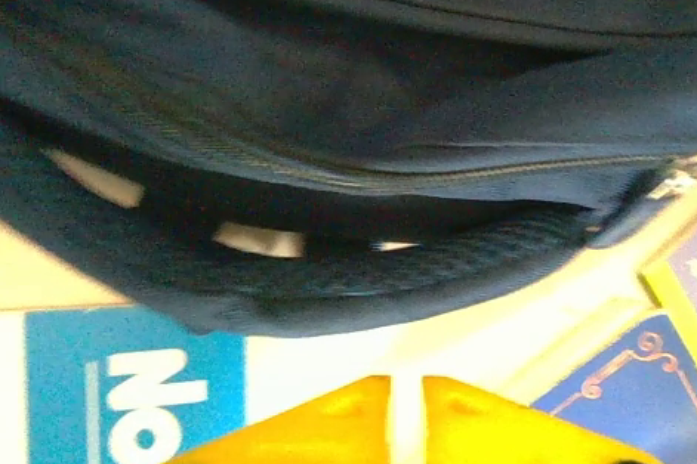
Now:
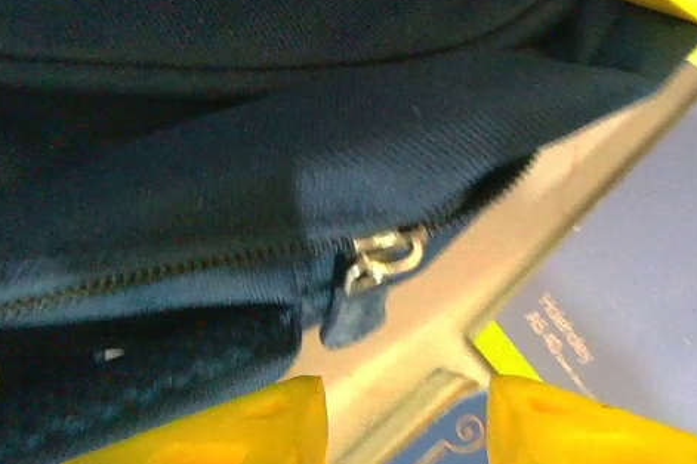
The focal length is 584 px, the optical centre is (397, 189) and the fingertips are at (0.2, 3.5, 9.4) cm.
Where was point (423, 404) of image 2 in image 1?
[608, 322]
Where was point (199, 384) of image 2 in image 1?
[523, 259]
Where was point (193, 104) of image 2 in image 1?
[553, 53]
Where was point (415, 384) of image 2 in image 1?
[596, 309]
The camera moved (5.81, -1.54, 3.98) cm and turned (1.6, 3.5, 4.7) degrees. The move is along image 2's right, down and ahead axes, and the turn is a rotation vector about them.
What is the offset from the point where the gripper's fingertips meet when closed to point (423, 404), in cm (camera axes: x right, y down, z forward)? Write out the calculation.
In image 1: (608, 322)
Lens distortion: small
Without the rotation = (608, 322) rotated by (-1.6, -3.5, -4.7) degrees = (580, 320)
Parallax in x = 580 − 423 = 157 px
Pixels from centre = 580 − 397 = 183 px
Depth = (focal length × move right − pixels from centre × move ahead) ÷ parallax = (584 × 5.81 − 183 × 3.98) ÷ 157 = (3393.04 − 728.34) ÷ 157 = 2664.7 ÷ 157 = 17.0 cm
Right of the camera = (x − centre x) × depth ÷ focal length = (423 − 397) × 17.0 ÷ 584 = 0.8 cm
Down from the camera = (y − centre y) × depth ÷ focal length = (404 − 189) × 17.0 ÷ 584 = 6.3 cm
From the fingertips = (right, down, depth) − fingertips = (0.8, 6.3, 17.0) − (0.2, 3.5, 9.4) = (0.6, 2.8, 7.6) cm
Between the fingers? no
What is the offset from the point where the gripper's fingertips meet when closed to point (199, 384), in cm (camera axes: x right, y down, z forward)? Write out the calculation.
In image 1: (523, 259)
Lens distortion: small
Without the rotation = (523, 259) rotated by (-1.6, -3.5, -4.7) degrees = (492, 266)
Parallax in x = 492 − 199 = 293 px
Pixels from centre = 492 − 397 = 95 px
Depth = (focal length × move right − pixels from centre × move ahead) ÷ parallax = (584 × 5.81 − 95 × 3.98) ÷ 293 = (3393.04 − 378.1) ÷ 293 = 3014.94 ÷ 293 = 10.3 cm
Right of the camera = (x − centre x) × depth ÷ focal length = (199 − 397) × 10.3 ÷ 584 = -3.5 cm
Down from the camera = (y − centre y) × depth ÷ focal length = (384 − 189) × 10.3 ÷ 584 = 3.4 cm
From the fingertips = (right, down, depth) − fingertips = (-3.5, 3.4, 10.3) − (0.2, 3.5, 9.4) = (-3.7, -0.1, 0.9) cm
Between the fingers? maybe
